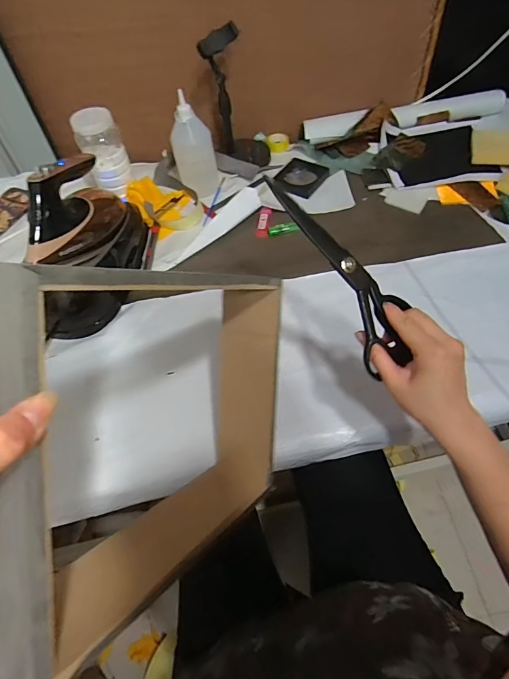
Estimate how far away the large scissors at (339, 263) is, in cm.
39.4
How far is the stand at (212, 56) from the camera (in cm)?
82.2
